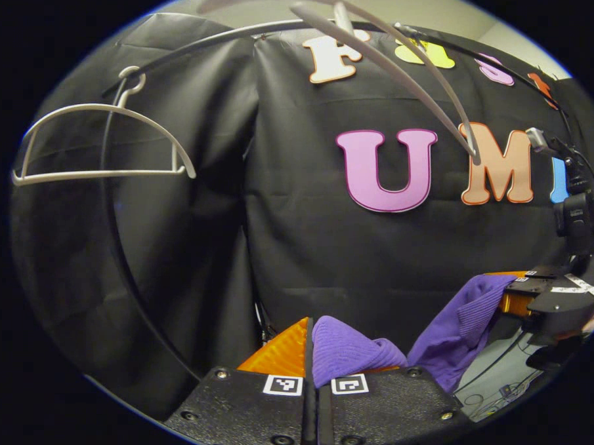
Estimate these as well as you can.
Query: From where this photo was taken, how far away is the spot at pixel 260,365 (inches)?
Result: 3.1 in.
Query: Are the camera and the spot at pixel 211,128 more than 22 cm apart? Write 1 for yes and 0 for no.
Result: 1
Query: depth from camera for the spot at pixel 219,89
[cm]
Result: 53.6 cm.
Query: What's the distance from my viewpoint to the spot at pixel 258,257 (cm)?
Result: 67.7 cm.
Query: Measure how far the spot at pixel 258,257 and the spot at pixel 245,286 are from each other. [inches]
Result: 4.7 in.
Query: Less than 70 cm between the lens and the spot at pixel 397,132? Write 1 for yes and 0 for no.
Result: 1
